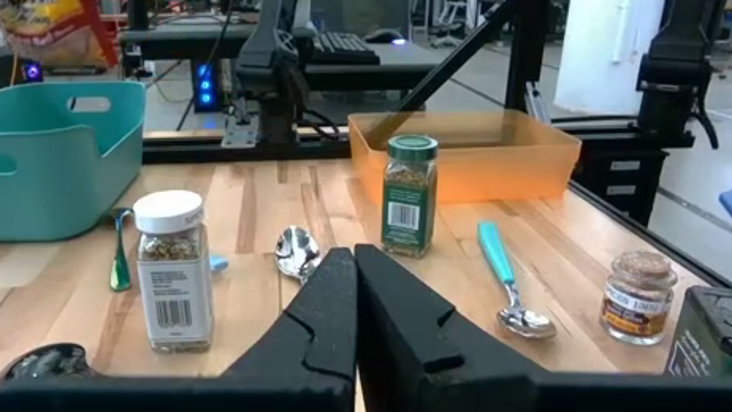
> The teal handle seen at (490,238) would fall on which page of a book spread, left or right, if the image is printed as-is?
a) right
b) left
a) right
> If the two objects switched spots, which would shift left in the camera's view, the teal handle or the spice jar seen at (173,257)?
a) the spice jar
b) the teal handle
b) the teal handle
> Hit the spice jar from its left side, as seen in the image: would it move toward the picture's middle?
a) yes
b) no
a) yes
